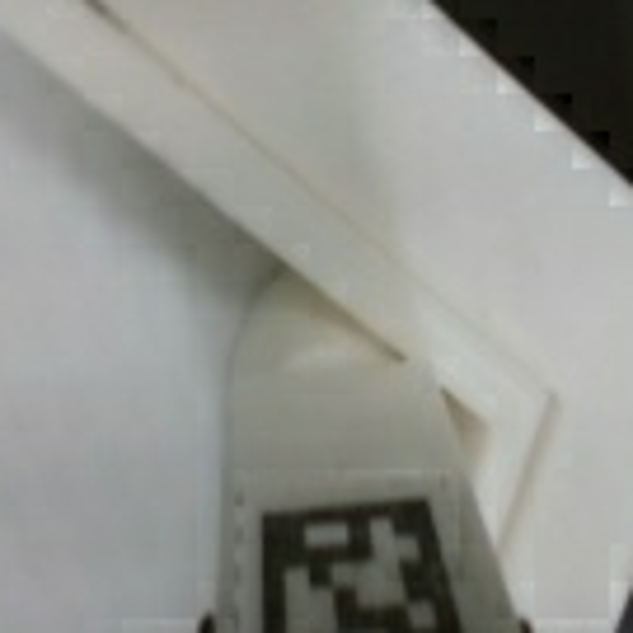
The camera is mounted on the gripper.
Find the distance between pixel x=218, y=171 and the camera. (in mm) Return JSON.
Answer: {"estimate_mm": 104}
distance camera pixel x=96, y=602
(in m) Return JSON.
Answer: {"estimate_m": 0.145}
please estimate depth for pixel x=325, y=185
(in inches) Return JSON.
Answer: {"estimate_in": 4.1}
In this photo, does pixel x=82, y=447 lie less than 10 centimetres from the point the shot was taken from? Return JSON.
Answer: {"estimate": false}
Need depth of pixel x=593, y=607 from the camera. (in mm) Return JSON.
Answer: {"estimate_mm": 117}
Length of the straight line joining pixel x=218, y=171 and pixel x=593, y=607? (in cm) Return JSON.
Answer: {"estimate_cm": 7.0}
